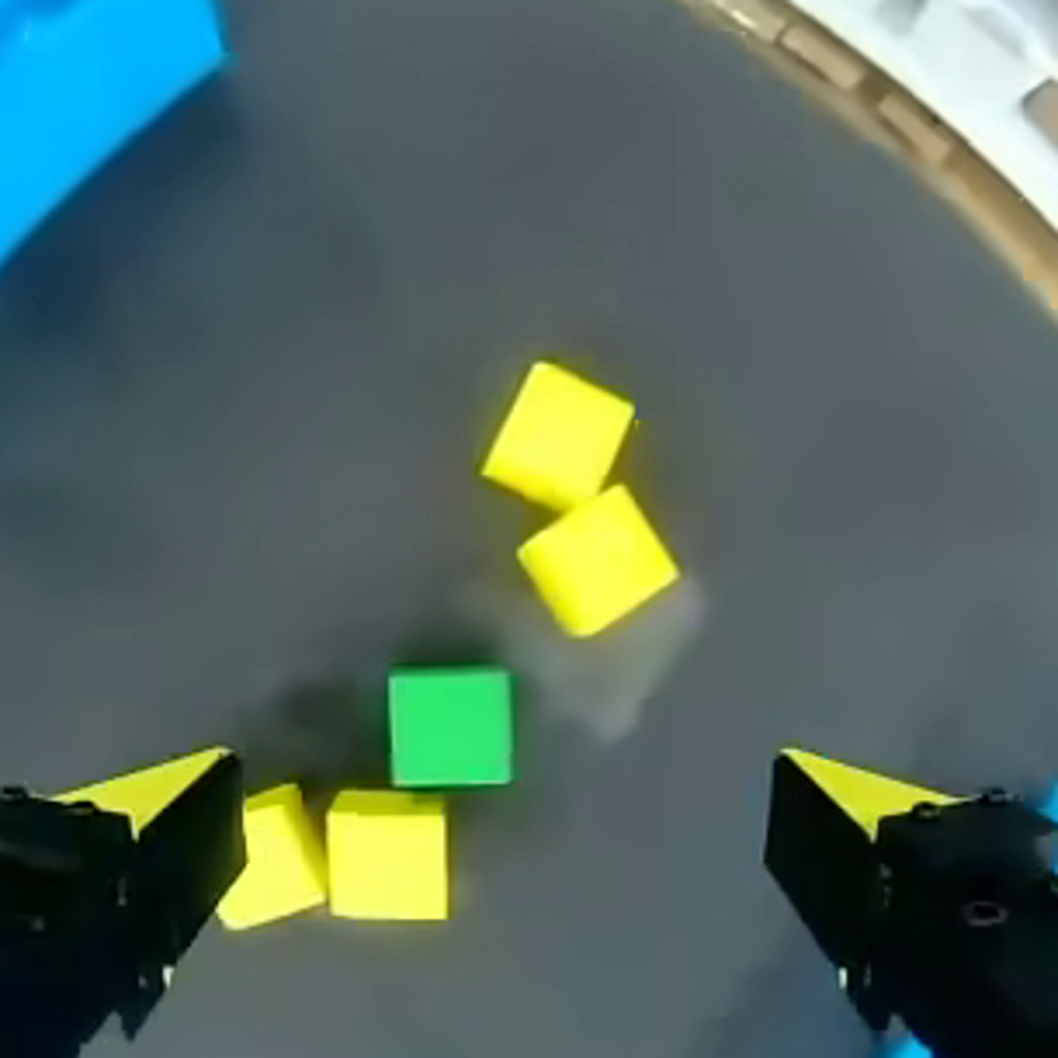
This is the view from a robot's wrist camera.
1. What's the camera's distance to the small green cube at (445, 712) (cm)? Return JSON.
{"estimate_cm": 17.5}
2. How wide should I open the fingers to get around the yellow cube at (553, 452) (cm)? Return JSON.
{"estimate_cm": 3.0}
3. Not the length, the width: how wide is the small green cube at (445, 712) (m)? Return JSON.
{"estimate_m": 0.030}
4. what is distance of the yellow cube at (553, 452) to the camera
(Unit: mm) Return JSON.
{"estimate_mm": 191}
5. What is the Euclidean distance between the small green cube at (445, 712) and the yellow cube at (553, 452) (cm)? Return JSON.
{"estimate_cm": 7.2}
